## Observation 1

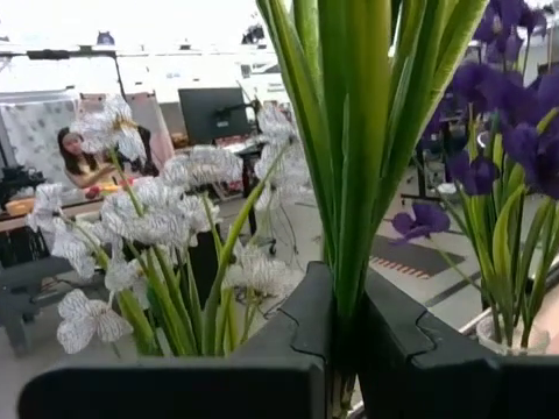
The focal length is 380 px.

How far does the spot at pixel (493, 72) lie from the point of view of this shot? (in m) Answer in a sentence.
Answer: The spot at pixel (493, 72) sits about 0.16 metres away.
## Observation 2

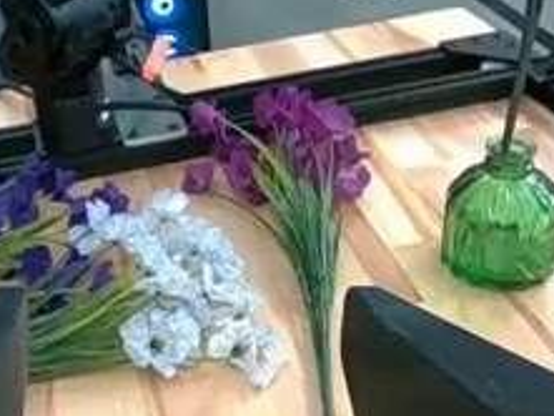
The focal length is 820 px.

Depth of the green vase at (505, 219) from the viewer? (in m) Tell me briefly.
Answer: 0.49 metres from the camera.
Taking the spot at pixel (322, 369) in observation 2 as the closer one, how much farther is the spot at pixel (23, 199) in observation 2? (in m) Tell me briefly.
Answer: Roughly 0.09 metres.
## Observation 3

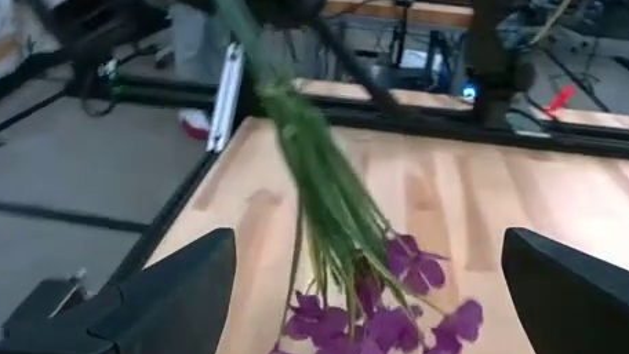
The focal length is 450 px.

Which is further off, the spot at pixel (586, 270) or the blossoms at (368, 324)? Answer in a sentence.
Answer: That's the blossoms at (368, 324).
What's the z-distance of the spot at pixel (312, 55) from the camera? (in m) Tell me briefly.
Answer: About 1.71 metres.
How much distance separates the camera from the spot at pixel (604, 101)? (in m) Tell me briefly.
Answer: 3.17 metres or so.
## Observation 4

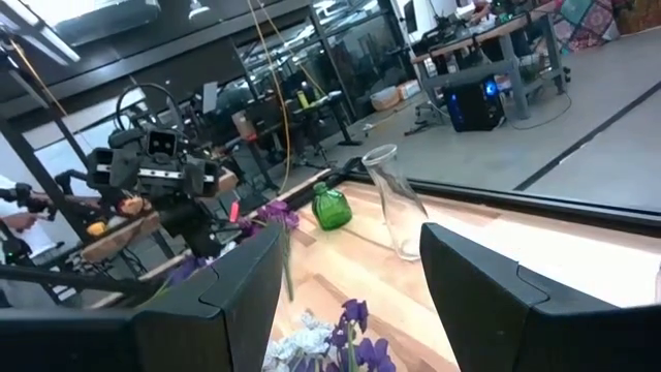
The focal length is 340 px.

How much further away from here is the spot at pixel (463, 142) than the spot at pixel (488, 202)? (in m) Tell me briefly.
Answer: by 2.72 metres
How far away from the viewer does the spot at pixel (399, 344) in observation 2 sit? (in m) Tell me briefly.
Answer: Around 0.09 metres.
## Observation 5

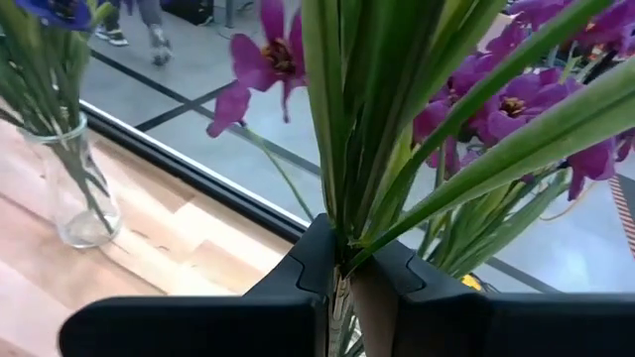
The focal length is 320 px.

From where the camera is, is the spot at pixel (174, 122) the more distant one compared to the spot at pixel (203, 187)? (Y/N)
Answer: Y
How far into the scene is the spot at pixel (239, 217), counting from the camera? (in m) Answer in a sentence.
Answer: The camera is 0.42 metres from the spot at pixel (239, 217).
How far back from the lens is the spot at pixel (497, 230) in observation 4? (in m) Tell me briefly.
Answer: 0.41 metres or so.
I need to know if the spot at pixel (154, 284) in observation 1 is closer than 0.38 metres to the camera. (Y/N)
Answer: Y
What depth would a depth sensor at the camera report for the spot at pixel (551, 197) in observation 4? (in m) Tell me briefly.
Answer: 0.40 metres, roughly.
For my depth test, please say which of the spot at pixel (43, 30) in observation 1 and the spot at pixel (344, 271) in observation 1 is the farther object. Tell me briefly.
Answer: Farther: the spot at pixel (43, 30) in observation 1
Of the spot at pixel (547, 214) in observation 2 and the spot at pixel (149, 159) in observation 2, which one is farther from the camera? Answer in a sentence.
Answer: The spot at pixel (149, 159) in observation 2 is the more distant one.
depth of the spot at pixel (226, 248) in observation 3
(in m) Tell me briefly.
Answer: Somewhere near 0.10 metres.
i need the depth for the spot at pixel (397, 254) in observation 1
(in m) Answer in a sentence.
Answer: The depth is 3.16 metres.
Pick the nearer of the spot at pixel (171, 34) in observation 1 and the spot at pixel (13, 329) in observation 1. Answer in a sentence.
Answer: The spot at pixel (13, 329) in observation 1 is nearer.
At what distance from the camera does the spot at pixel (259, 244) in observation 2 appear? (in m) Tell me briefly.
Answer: Roughly 0.54 metres.
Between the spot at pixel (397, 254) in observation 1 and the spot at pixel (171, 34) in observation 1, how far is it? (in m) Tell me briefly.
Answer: roughly 3.46 metres
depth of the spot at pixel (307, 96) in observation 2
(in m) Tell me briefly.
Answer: Looks like 0.61 metres.
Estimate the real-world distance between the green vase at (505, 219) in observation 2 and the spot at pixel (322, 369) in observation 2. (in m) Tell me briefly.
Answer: Estimated: 0.14 metres.
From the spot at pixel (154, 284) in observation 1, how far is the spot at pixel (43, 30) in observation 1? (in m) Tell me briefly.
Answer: approx 4.67 metres
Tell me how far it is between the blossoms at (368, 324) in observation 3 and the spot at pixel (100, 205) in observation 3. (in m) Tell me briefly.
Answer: Close to 1.85 metres.
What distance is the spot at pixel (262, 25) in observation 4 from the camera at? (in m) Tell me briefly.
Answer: 4.86 metres, roughly.
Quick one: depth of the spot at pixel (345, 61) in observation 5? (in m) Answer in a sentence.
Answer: I'd say 0.07 metres.
